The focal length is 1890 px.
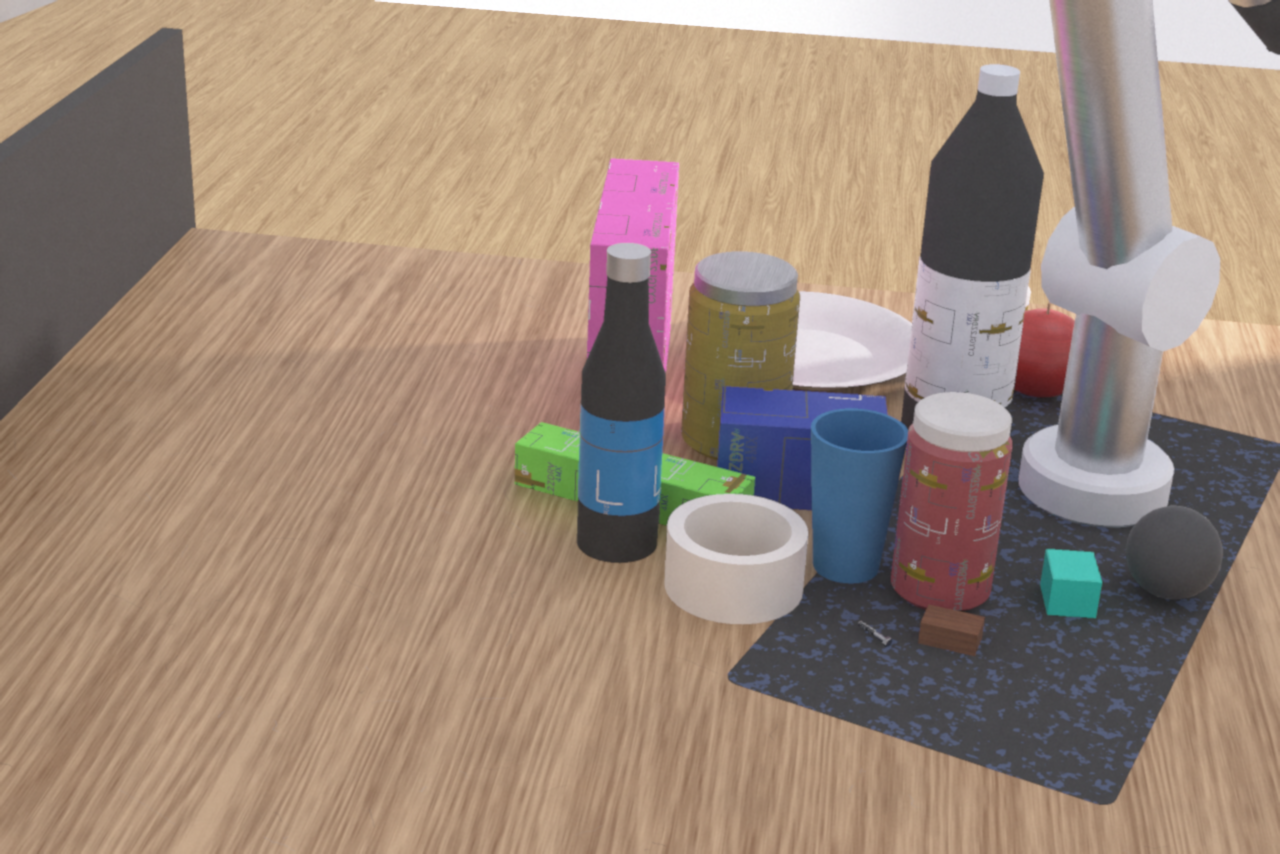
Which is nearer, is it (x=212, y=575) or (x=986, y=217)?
(x=212, y=575)

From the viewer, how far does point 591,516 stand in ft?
4.469

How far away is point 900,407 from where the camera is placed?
162.1 centimetres

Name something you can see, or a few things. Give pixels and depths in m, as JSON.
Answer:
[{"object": "block", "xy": [1070, 583], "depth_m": 1.318}, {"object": "jar", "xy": [736, 337], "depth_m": 1.462}]

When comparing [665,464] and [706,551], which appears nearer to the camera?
[706,551]

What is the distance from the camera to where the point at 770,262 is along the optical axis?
1.499 m

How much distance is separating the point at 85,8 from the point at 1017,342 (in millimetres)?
4910

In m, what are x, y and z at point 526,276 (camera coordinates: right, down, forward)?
(-0.111, -0.147, 1.847)

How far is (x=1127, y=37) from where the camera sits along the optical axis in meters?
1.249

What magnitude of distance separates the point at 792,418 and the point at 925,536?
0.574 ft

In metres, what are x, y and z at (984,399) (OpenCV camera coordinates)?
(0.238, -0.019, 1.309)

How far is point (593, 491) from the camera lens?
4.435ft

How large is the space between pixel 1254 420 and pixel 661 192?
547 millimetres

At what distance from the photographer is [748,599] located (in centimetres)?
129.6

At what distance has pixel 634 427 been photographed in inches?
52.08

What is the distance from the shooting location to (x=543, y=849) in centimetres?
108.5

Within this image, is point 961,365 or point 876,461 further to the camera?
point 961,365

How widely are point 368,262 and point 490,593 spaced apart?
0.625m
